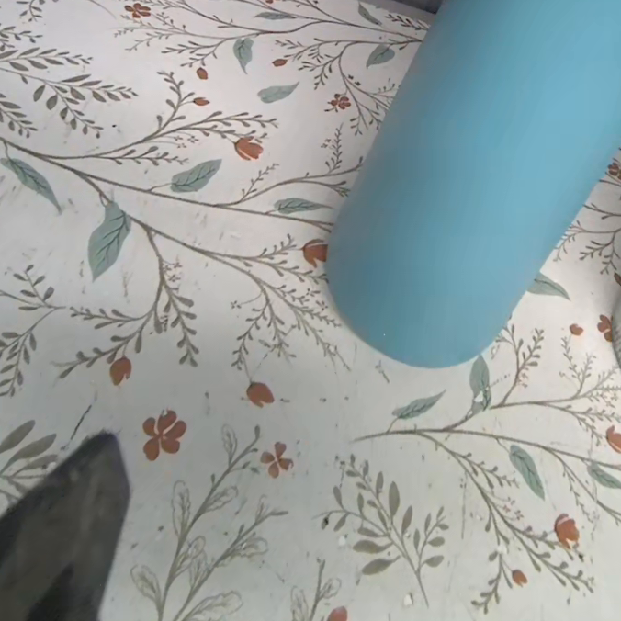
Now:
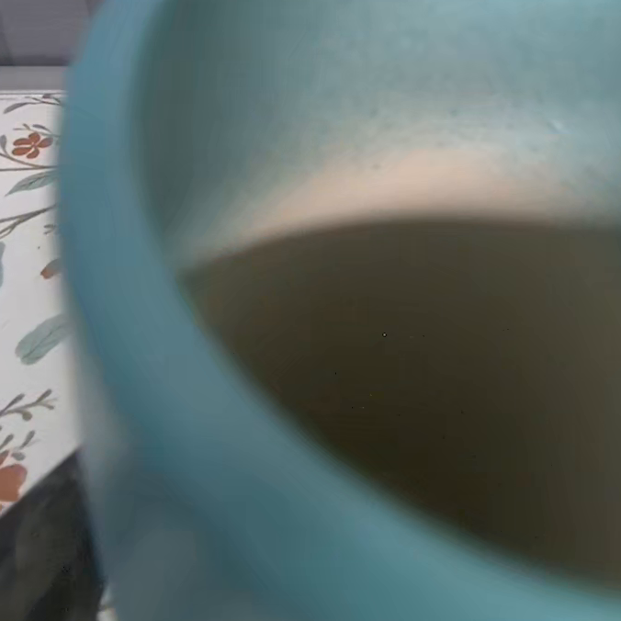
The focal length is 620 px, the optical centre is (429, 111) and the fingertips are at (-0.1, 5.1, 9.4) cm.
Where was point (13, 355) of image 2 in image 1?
[257, 96]
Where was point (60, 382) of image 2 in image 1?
[280, 116]
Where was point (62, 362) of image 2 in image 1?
[282, 107]
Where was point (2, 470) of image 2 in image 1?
[249, 144]
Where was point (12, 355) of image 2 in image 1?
[256, 95]
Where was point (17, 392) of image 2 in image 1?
[259, 113]
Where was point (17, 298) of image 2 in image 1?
[259, 69]
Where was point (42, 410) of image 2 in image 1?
[271, 125]
